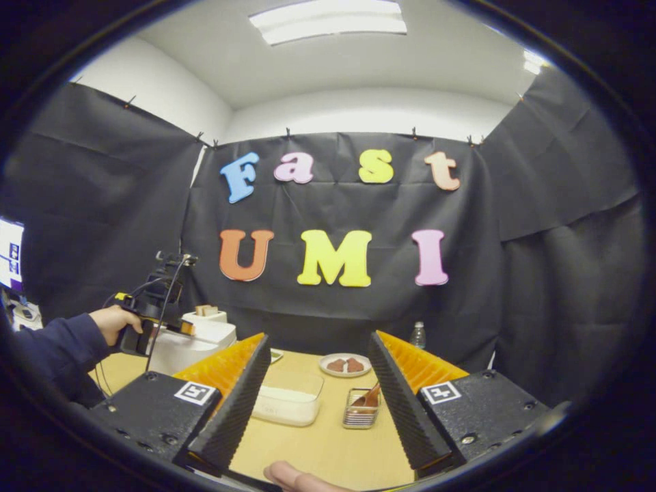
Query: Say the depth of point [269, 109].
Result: Around 179.6cm.
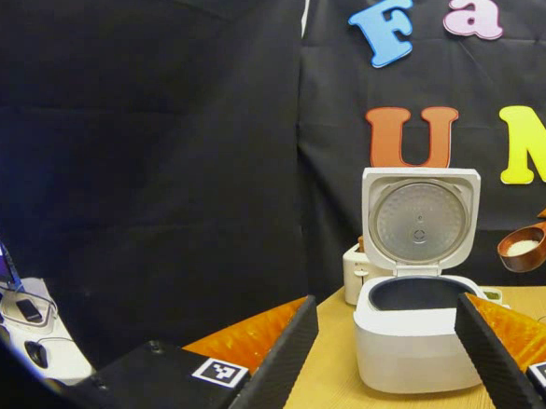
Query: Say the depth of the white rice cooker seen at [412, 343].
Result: Around 30.8cm.
